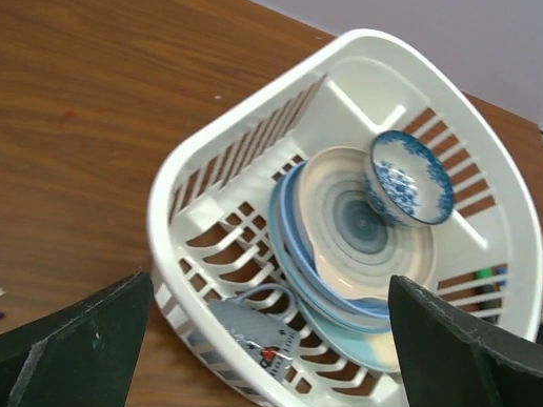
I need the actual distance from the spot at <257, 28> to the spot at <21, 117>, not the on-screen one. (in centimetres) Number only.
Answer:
34.9
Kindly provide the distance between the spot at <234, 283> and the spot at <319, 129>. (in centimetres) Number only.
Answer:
22.1
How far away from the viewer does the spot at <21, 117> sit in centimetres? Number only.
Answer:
42.1
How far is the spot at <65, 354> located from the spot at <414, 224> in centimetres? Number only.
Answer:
38.3
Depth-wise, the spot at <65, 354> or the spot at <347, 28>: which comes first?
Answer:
spot at <65, 354>
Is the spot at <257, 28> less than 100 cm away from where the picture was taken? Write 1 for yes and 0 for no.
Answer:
1
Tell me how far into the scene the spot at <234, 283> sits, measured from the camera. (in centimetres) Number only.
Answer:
40.8
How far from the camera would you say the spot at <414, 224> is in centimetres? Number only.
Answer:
42.2
